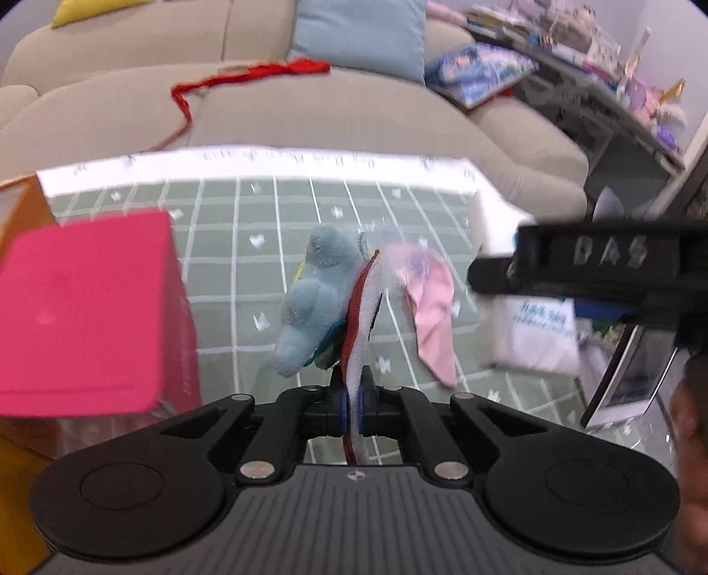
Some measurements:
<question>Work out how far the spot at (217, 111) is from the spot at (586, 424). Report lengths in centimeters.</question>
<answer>That's roughly 71.4 cm.</answer>
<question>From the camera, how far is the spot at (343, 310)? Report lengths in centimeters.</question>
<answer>Estimated at 11.3 cm.</answer>
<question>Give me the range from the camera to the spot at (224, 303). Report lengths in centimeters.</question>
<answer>It's 26.3 cm away.</answer>
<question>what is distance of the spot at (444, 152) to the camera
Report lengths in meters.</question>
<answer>Approximately 0.588 m.</answer>
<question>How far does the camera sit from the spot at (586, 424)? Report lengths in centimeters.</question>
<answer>Its depth is about 23.3 cm.</answer>
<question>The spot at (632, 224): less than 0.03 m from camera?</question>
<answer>no</answer>
